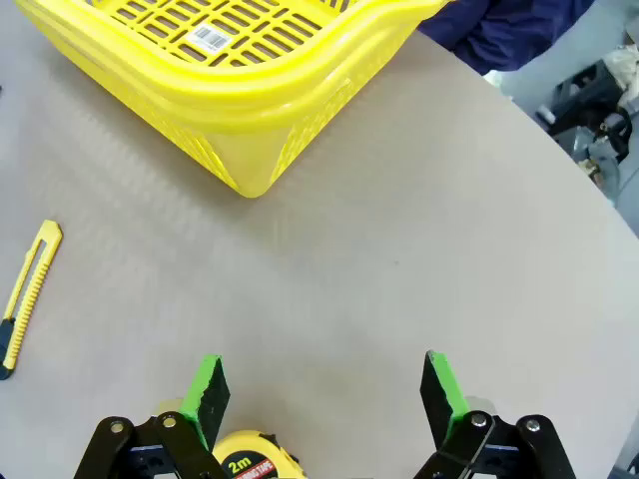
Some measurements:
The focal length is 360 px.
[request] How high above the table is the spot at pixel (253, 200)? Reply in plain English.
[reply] Its height is 0.0 cm.
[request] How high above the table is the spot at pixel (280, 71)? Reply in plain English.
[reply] It's 19.3 cm up.
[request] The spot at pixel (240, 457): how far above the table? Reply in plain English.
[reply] Its height is 2.2 cm.
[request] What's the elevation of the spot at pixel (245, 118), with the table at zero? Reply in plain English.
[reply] Its height is 18.4 cm.
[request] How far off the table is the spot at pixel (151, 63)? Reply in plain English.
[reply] It's 19.1 cm up.
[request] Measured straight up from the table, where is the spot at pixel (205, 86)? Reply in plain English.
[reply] It's 19.2 cm up.
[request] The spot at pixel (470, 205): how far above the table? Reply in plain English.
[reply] Its height is 0.0 cm.
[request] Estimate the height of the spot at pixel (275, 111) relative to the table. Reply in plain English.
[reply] It's 18.5 cm up.
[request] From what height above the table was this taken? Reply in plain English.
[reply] The camera is at 25.5 cm.
